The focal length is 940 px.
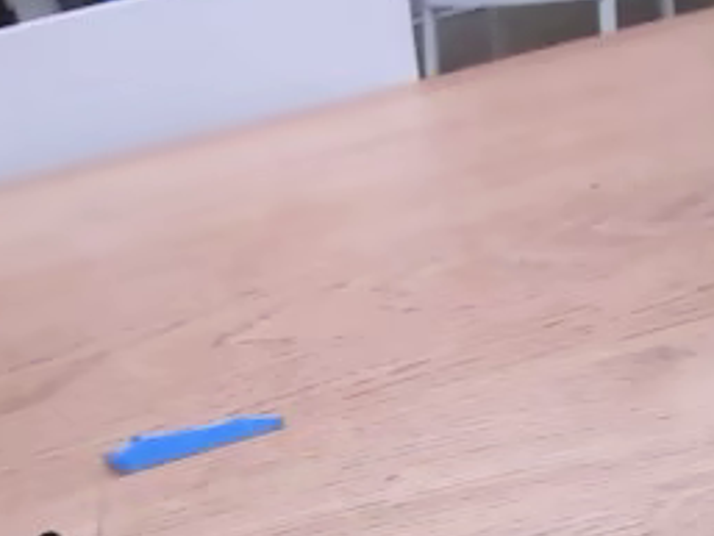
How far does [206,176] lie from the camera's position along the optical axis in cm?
69.4

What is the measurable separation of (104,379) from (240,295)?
9.0 cm

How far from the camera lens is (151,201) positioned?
0.670 metres

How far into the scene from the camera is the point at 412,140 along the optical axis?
67.4 cm

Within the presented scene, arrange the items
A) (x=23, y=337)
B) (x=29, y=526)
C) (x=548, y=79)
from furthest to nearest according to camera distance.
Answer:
(x=548, y=79)
(x=23, y=337)
(x=29, y=526)

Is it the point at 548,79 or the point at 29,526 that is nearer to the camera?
the point at 29,526

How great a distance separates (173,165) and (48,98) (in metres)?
0.149

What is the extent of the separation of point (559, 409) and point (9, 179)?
1.827 feet

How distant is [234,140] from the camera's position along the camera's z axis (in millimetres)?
752

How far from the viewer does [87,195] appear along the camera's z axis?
2.304 ft

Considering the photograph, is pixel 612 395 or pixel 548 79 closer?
pixel 612 395

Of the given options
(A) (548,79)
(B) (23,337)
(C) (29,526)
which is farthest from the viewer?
(A) (548,79)

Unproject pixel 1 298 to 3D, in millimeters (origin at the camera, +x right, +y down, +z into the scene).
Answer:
(-215, 19, 572)

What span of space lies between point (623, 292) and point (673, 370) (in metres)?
0.068

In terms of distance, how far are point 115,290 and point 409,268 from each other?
17.5cm

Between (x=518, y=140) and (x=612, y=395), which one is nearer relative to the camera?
(x=612, y=395)

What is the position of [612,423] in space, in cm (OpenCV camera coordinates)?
(9.9, 6.0, 36.0)

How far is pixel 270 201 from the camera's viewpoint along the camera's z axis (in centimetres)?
62.8

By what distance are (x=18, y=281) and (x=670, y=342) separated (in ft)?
1.295

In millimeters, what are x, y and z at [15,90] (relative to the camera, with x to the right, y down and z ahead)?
(-280, -144, 796)

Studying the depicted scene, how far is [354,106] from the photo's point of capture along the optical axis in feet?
2.508

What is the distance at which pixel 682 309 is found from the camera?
420 mm

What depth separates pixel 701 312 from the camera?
41.4cm
